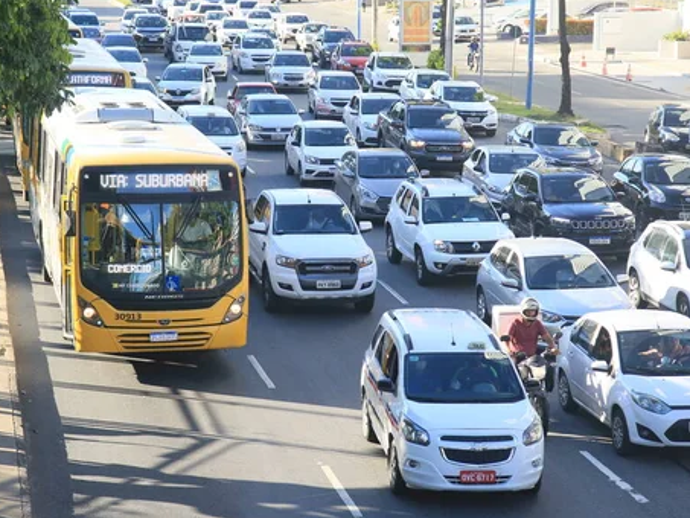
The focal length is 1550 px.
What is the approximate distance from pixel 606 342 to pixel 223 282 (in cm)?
531

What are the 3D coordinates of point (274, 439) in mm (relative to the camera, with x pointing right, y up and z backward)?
(-852, -2194, -18796)

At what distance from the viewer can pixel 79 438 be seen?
61.8 feet

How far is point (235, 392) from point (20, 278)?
27.5 ft

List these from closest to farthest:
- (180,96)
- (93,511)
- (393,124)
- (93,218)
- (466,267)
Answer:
(93,511) < (93,218) < (466,267) < (393,124) < (180,96)

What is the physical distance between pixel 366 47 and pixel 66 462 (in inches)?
1811

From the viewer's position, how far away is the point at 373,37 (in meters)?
74.8

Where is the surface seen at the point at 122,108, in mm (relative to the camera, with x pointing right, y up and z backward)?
(-3428, 2313, -23858)

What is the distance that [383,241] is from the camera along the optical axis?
3230 centimetres

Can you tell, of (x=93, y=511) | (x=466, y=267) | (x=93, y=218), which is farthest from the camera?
(x=466, y=267)

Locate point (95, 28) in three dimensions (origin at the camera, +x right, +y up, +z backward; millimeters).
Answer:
(-10918, 10086, -67662)

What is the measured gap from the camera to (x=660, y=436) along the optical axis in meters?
17.6

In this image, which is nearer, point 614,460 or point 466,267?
point 614,460

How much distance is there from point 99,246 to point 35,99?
16.3 ft

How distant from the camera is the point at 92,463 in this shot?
17.8 meters

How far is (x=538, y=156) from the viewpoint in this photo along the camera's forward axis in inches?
1362

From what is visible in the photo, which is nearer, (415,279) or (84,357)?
(84,357)

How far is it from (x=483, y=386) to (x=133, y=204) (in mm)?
6081

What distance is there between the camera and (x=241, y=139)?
38.5 metres

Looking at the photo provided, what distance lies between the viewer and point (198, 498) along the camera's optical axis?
54.3 ft

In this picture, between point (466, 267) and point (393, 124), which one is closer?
point (466, 267)

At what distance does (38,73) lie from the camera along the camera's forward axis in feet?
49.8

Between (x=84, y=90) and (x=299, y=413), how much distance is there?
1063 cm
